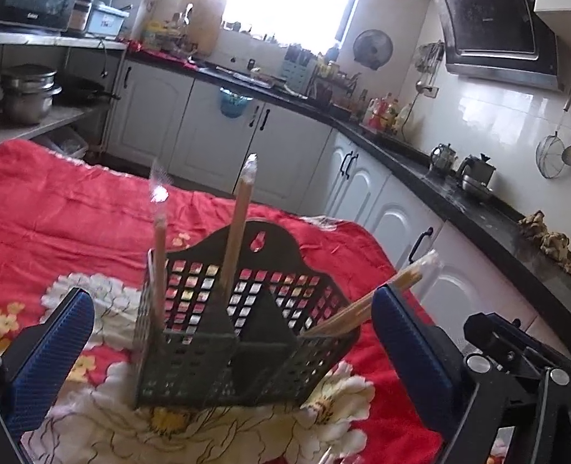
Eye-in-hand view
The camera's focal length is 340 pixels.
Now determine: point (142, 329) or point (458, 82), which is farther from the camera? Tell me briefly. Comparing how far point (142, 329) and point (458, 82) are from the camera, the farther is point (458, 82).
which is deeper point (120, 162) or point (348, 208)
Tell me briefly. Between point (120, 162) and point (348, 208), the more distant from the lens is point (120, 162).
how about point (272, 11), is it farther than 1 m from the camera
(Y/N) Y
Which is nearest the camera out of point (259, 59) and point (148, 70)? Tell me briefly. Of point (259, 59) and point (148, 70), the shallower in depth is point (148, 70).
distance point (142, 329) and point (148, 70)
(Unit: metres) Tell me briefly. The straight-line distance between point (142, 329) and point (148, 70) is 1.78 m.
